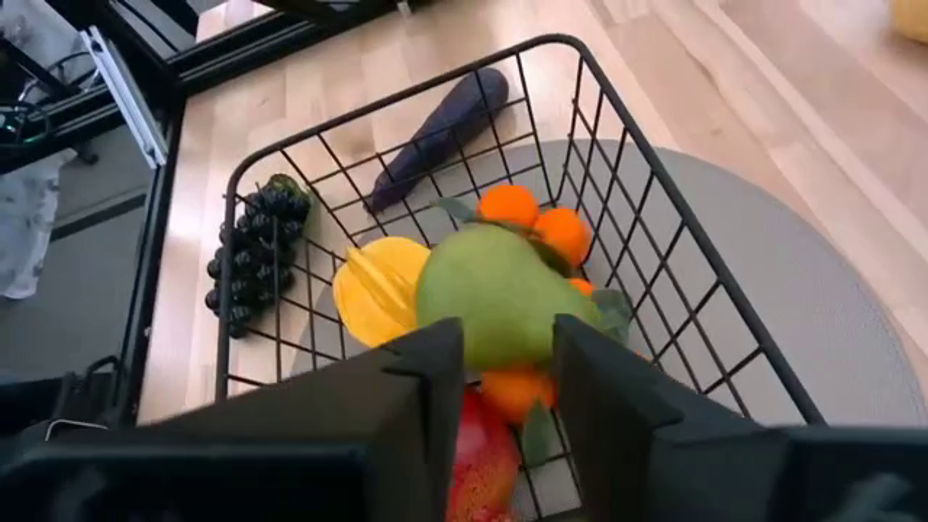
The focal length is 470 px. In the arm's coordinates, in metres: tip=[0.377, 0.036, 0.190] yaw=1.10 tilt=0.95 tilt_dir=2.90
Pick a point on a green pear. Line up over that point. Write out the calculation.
Green pear: at (490, 284)
Where the gripper would land: (584, 467)
Offset right in the image: about -0.016 m
Offset up in the image: about 0.045 m
Image right, in the arm's axes = (cos(yaw), sin(yaw)) = (cos(1.10), sin(1.10)) = (0.454, 0.891)
Image up, in the arm's axes = (-sin(yaw), cos(yaw)) = (-0.891, 0.454)
Move = offset right * image right + offset up * image up = -0.016 * (0.454, 0.891) + 0.045 * (-0.891, 0.454) = (-0.047, 0.006) m
Target = tip + move = (0.377, 0.036) + (-0.047, 0.006) = (0.330, 0.042) m
Distance to move = sqrt((-0.047)^2 + 0.006^2) = 0.047 m
Lined up before moving (within 0.02 m)? 0.047 >= 0.02, so no
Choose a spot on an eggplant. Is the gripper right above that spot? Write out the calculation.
Eggplant: at (403, 167)
Where the gripper would land: (584, 467)
Offset right in the image: about -0.117 m
Offset up in the image: about 0.234 m
Image right, in the arm's axes = (cos(yaw), sin(yaw)) = (cos(1.10), sin(1.10)) = (0.454, 0.891)
Image up, in the arm's axes = (-sin(yaw), cos(yaw)) = (-0.891, 0.454)
Move = offset right * image right + offset up * image up = -0.117 * (0.454, 0.891) + 0.234 * (-0.891, 0.454) = (-0.262, 0.002) m
Target = tip + move = (0.377, 0.036) + (-0.262, 0.002) = (0.115, 0.038) m
Distance to move = sqrt((-0.262)^2 + 0.002^2) = 0.262 m
Lined up (within 0.02 m)? 0.262 >= 0.02, so no
